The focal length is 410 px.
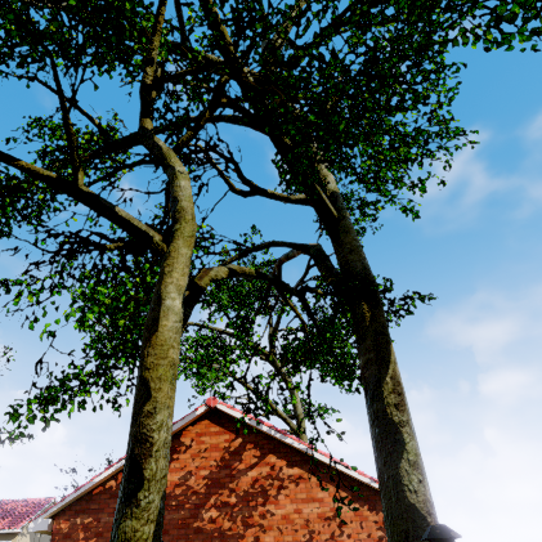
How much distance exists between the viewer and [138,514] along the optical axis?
3155mm

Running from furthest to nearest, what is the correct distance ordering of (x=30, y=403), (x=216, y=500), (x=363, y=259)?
(x=216, y=500) > (x=363, y=259) > (x=30, y=403)

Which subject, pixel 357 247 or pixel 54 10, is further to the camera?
pixel 357 247

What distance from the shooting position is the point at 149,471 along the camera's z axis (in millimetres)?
3345

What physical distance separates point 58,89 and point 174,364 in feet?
12.4

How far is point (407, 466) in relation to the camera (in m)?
7.77

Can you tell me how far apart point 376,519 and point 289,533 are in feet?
7.90

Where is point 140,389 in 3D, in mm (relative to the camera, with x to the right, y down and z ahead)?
(-1230, 1105, 3751)

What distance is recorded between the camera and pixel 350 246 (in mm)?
10491

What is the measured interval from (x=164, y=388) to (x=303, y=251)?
354 inches

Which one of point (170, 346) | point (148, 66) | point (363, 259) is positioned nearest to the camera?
point (170, 346)

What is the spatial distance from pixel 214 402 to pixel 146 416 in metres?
10.5

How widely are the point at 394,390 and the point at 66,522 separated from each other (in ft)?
35.1

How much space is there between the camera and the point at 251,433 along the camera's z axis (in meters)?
13.3

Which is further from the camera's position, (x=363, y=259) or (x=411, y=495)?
(x=363, y=259)

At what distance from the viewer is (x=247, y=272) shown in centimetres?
659

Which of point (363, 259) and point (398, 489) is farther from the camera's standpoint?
point (363, 259)

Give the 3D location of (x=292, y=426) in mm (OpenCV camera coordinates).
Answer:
(1566, 12969, 35294)

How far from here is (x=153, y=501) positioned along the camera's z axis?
3.24m

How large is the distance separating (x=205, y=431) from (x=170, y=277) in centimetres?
1027

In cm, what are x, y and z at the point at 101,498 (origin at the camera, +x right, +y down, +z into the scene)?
(-530, 704, 1236)

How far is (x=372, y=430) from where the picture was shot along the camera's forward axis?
8420mm

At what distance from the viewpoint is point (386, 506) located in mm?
7720
